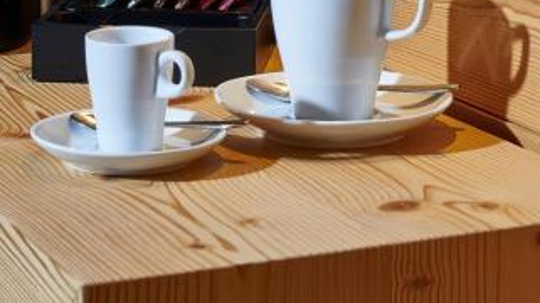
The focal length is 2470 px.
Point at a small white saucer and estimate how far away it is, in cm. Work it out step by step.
Location: (335, 132)
Edge pixels: (217, 101), (450, 105)
Apparent span = √((450 − 217)² + (105 − 101)²) = 233 px
Actual span ≈ 15.2 cm
Depth = focal length × actual span ÷ apparent span = 2470 × 15.2 ÷ 233 = 161.1 cm
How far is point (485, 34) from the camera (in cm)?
169.0
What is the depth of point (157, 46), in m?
1.557
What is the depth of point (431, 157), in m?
1.600
